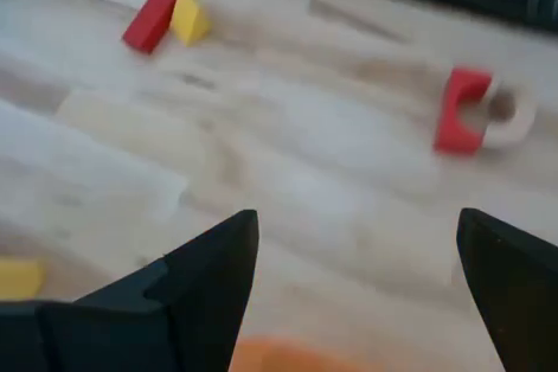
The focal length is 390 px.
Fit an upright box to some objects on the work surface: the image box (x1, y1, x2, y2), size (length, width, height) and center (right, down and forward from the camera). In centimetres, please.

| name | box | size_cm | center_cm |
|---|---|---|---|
| white ring | [482, 89, 538, 149] | [6.3, 2.6, 3.0] | [17.6, -4.6, 27.6] |
| red arch block | [434, 68, 492, 154] | [6.3, 3.2, 3.3] | [14.0, -5.4, 28.4] |

